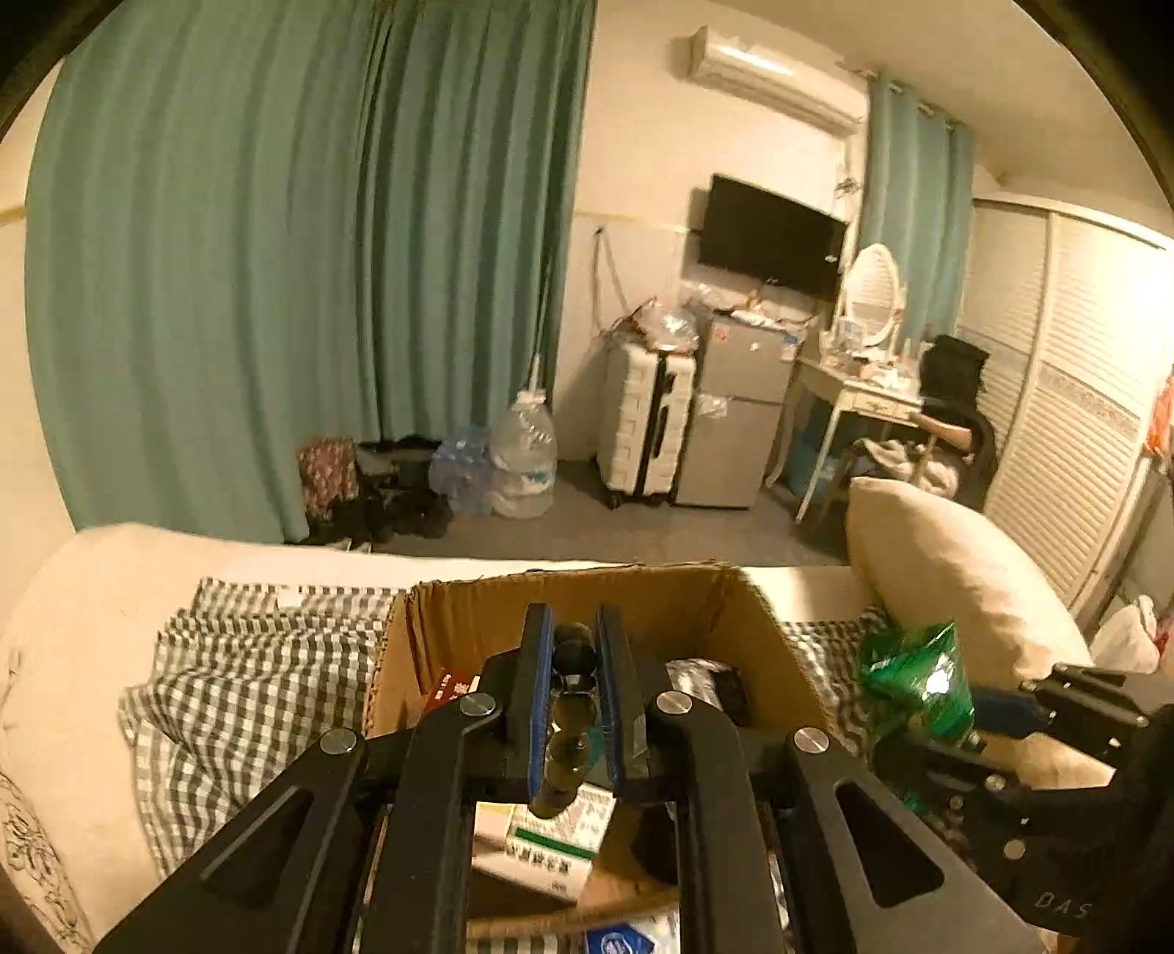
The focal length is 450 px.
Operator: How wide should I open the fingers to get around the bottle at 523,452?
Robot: ~0.246 meters
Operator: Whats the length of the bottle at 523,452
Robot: ~0.475 meters
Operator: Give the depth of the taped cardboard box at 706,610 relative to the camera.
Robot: ~0.353 meters
